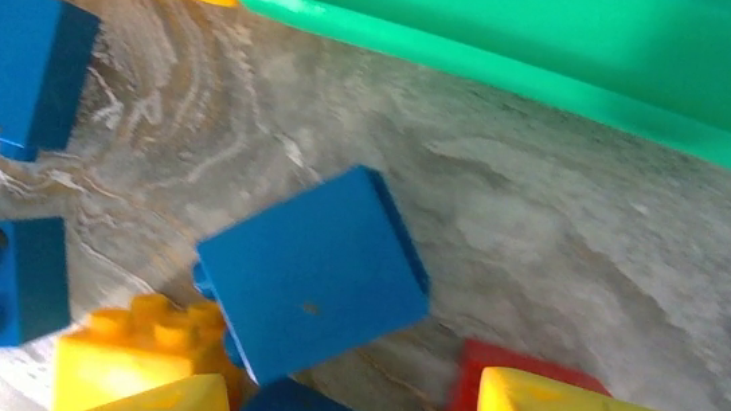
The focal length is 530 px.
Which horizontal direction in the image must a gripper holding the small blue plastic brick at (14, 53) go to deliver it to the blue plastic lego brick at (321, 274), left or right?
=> right
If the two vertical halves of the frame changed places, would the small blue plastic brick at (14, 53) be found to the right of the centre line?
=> yes
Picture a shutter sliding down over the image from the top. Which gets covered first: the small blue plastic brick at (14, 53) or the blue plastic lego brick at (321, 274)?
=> the small blue plastic brick
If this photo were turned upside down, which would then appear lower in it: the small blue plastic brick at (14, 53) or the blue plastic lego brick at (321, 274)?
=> the small blue plastic brick
